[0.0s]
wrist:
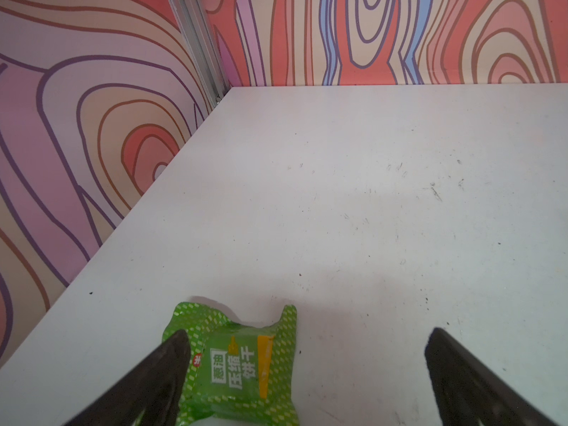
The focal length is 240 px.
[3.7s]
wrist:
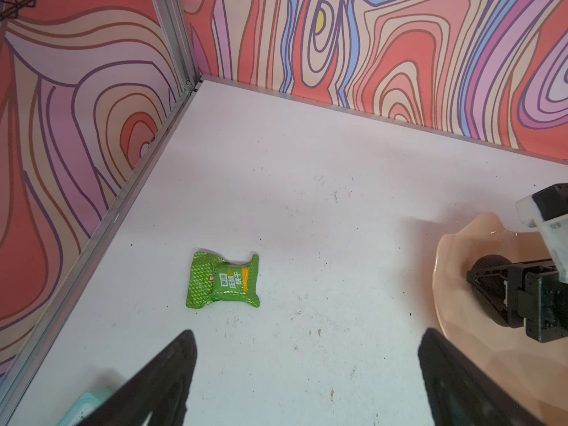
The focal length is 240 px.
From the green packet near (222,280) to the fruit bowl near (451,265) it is 32.4cm.
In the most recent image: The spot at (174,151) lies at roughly 43.3cm from the camera.
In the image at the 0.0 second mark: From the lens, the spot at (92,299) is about 21.4cm away.
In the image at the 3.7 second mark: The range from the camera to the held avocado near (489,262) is 31.5cm.
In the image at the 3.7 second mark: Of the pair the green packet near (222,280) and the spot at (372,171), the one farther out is the spot at (372,171).
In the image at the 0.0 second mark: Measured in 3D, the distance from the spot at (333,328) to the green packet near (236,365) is 6.5cm.
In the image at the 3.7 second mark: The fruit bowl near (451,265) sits 33.0cm from the camera.
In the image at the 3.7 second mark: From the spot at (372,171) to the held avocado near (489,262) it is 22.5cm.
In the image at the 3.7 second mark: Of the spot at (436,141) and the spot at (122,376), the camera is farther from the spot at (436,141).
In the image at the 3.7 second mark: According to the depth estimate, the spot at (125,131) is 43.1cm from the camera.
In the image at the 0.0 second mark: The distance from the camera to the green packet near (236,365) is 14.3cm.
